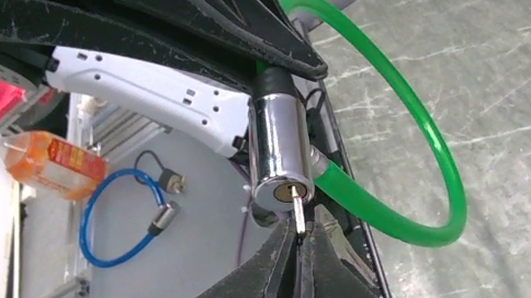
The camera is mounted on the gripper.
How far is it from the fingertips to the key at <298, 217>? Report lengths in meters.
about 0.006 m
